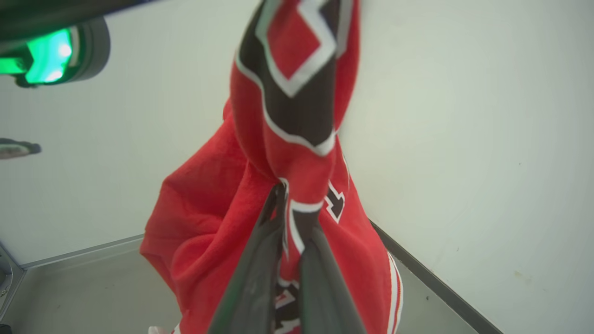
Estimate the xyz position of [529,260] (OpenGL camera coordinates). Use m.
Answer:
(0.467, -0.151, -0.430)

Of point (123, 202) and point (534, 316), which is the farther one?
point (123, 202)

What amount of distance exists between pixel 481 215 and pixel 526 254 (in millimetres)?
108

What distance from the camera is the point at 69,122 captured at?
604 mm

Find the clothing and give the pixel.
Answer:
(199, 222)

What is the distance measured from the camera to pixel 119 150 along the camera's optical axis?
27.16 inches

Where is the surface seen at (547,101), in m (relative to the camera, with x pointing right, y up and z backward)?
(0.437, 0.148, -0.367)

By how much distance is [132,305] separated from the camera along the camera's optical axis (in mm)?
610

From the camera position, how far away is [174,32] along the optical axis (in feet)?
2.024

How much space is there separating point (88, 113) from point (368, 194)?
2.991 ft

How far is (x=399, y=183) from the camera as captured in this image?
2.274 feet

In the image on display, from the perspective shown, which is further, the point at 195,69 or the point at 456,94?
the point at 195,69

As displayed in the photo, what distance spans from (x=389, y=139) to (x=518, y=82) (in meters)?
0.327

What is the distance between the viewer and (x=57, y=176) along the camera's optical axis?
0.642m

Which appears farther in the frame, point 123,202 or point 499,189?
point 123,202

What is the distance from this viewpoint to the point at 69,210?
69.3 centimetres

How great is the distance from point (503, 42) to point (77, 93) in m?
1.016

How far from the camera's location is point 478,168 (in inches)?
19.29
